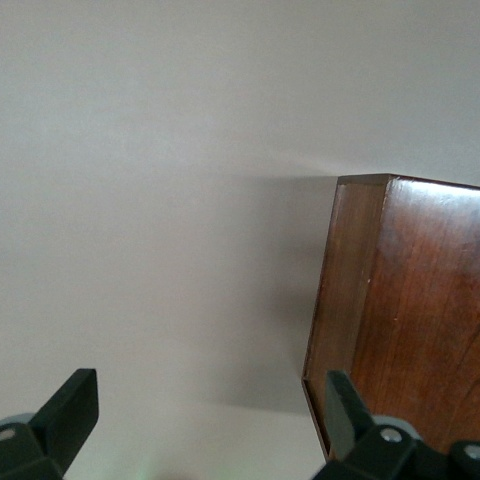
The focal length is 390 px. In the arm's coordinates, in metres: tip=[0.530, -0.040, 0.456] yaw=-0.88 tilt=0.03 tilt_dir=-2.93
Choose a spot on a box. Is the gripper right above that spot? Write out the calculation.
Box: pixel (432, 300)
Going straight down, the gripper lands at: (233, 249)
Gap right in the picture ≈ 0.218 m
Gap up in the picture ≈ -0.031 m
Picture right, in the arm's axes = (cos(yaw), sin(yaw)) = (cos(-0.88), sin(-0.88)) = (0.637, -0.771)
Picture up, in the arm's axes = (-sin(yaw), cos(yaw)) = (0.771, 0.637)
Move = gap right × picture right + gap up × picture up = 0.218 × (0.637, -0.771) + (-0.031) × (0.771, 0.637) = (0.115, -0.188) m
Target = tip + move = (0.530, -0.040) + (0.115, -0.188) = (0.645, -0.228) m
Length of the move = √(0.115² + (-0.188)²) = 0.220 m
Lined up (within 0.02 m)? 0.220 ≥ 0.02, so no
